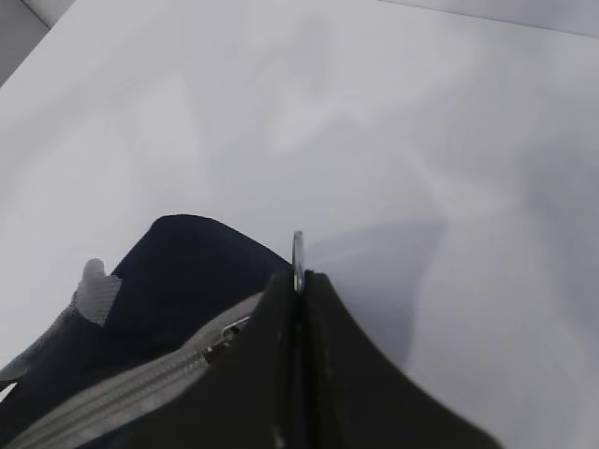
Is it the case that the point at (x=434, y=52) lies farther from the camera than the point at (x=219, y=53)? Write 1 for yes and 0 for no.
0

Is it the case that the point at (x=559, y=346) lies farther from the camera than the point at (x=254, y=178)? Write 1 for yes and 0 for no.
0

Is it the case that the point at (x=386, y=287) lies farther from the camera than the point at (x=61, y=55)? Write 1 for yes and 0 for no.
0

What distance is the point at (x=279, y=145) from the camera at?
45.5 cm

